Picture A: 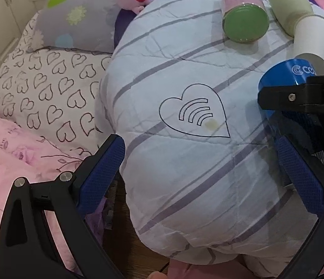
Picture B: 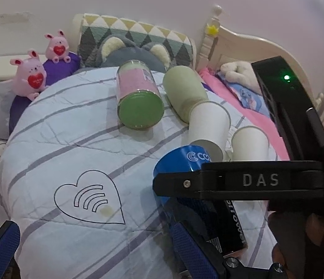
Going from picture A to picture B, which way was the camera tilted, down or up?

up

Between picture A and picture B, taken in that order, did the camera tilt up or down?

up

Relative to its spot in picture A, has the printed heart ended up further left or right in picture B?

left

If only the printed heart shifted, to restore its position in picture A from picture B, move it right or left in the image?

right

